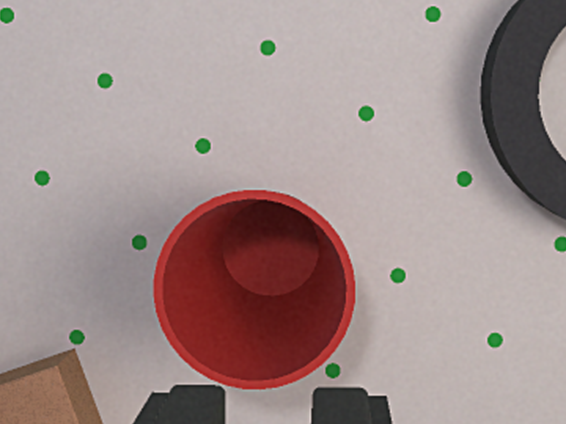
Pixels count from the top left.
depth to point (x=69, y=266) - 38.1 cm
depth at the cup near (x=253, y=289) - 37.4 cm
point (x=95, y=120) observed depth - 37.2 cm
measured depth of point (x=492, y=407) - 37.9 cm
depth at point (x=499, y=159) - 36.0 cm
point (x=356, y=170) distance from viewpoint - 36.9 cm
